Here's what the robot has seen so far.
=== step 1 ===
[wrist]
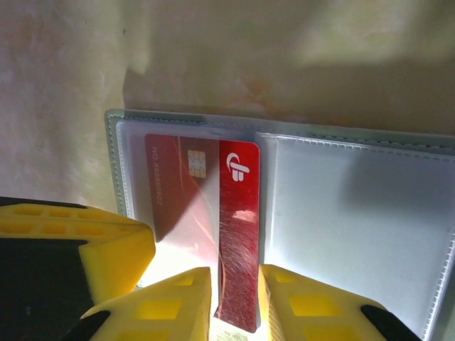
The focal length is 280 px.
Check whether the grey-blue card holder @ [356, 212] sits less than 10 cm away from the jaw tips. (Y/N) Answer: Y
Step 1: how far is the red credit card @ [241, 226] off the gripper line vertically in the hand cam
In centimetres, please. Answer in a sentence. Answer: The up/down move of the end effector in its own frame that lines it up with the red credit card @ [241, 226] is 0.7 cm up.
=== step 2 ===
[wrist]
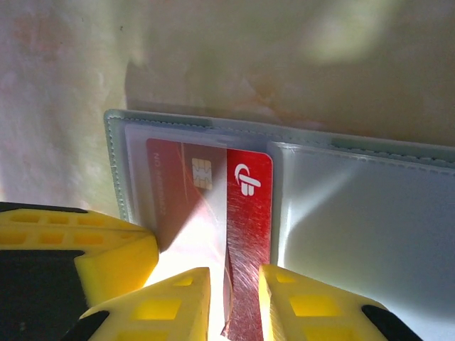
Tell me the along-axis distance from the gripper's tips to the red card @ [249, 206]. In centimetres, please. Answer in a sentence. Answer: The red card @ [249, 206] lies ahead of the gripper tips, along the gripper axis, by 1.1 cm.
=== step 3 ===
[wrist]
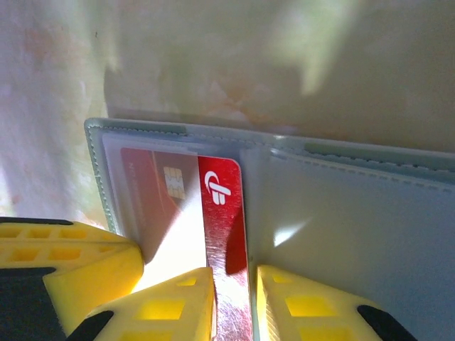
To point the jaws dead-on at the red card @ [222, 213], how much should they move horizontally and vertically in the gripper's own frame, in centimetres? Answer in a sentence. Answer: Lining up the fingers on the red card @ [222, 213] means moving them 0.4 cm to the left and 2.3 cm up.
